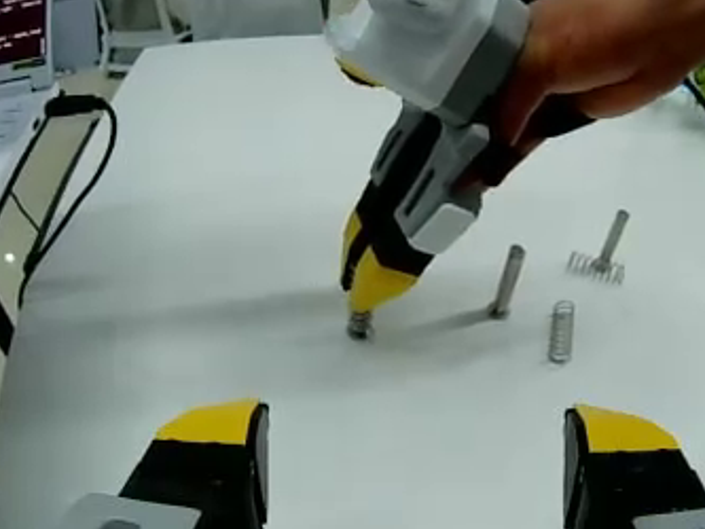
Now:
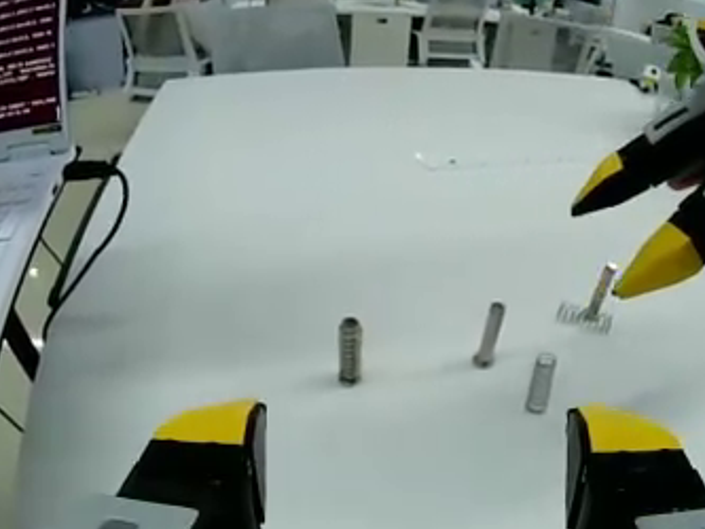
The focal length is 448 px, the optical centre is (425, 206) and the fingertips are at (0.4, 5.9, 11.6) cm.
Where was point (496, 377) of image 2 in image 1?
[512, 328]
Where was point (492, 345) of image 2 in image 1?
[508, 295]
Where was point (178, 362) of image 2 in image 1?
[166, 323]
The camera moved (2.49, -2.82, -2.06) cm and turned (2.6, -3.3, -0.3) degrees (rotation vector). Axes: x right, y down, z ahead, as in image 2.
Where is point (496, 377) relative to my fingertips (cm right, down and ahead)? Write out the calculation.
Same point in image 1: (512, 328)
Lens distortion: small
With the camera's turn undone = (512, 328) rotated by (-2.6, 3.3, 0.3) degrees = (540, 352)
Parallax in x = 540 - 496 = 44 px
Pixels from centre = 540 - 425 = 115 px
Depth = (focal length * move right - pixels from centre * move ahead) / parallax = (448 * 2.49 - 115 * (-2.06)) / 44 = (1115.52 - (-236.9)) / 44 = 1352.42 / 44 = 30.7 cm
Right of the camera ~ 5.2 cm
Down from the camera ~ 12.5 cm
From the fingertips = (right, down, depth) - fingertips = (5.2, 12.5, 30.7) - (0.4, 5.9, 11.6) = (4.8, 6.6, 19.1) cm
Would the fingertips close on that exact spot? no
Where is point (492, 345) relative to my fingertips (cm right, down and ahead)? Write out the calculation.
Same point in image 1: (508, 295)
Lens distortion: small
With the camera's turn undone = (508, 295) rotated by (-2.6, 3.3, 0.3) degrees = (535, 318)
Parallax in x = 535 - 492 = 43 px
Pixels from centre = 535 - 425 = 110 px
Depth = (focal length * move right - pixels from centre * move ahead) / parallax = (448 * 2.49 - 110 * (-2.06)) / 43 = (1115.52 - (-226.6)) / 43 = 1342.12 / 43 = 31.2 cm
Right of the camera ~ 4.9 cm
Down from the camera ~ 10.1 cm
From the fingertips = (right, down, depth) - fingertips = (4.9, 10.1, 31.2) - (0.4, 5.9, 11.6) = (4.5, 4.2, 19.6) cm
Would the fingertips close on that exact spot? no
